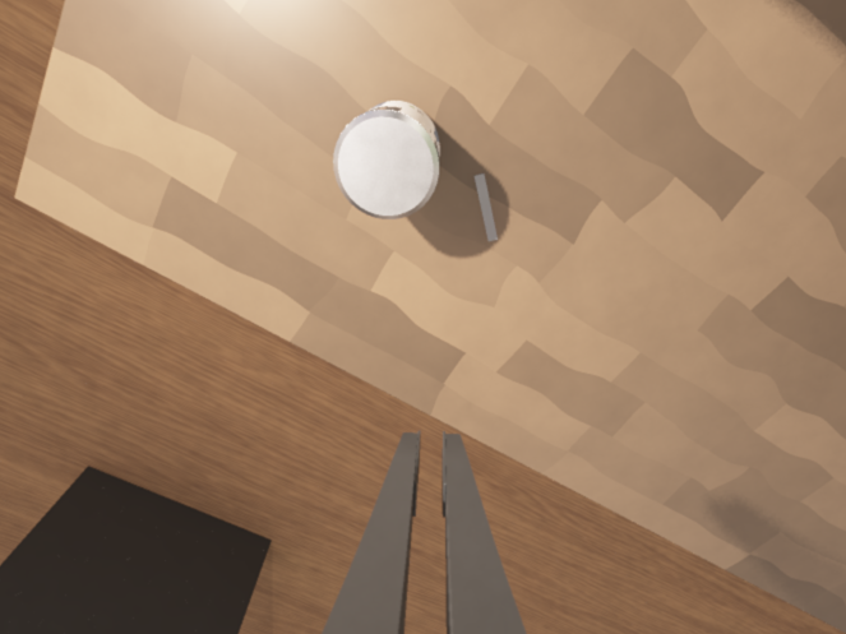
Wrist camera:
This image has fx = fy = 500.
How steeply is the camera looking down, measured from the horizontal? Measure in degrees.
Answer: about 64 deg
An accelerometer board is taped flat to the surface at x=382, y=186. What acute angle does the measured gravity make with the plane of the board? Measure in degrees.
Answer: about 90 deg
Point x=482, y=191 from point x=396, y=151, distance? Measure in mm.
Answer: about 137 mm
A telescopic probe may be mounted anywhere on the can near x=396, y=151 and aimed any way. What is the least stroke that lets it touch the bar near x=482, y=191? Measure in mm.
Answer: about 36 mm
